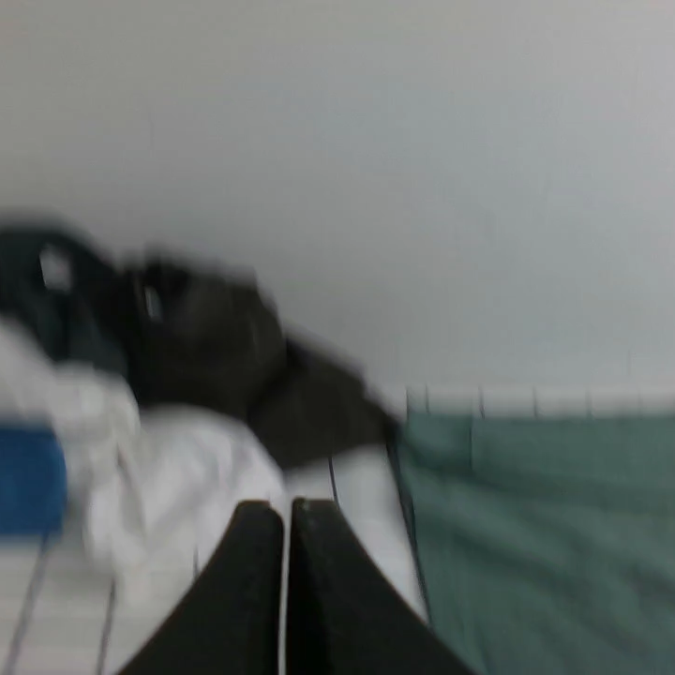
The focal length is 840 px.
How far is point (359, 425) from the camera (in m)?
0.66
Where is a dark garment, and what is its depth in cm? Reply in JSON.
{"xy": [190, 317], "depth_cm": 61.1}
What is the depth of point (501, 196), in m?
0.68
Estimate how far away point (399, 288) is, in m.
0.72
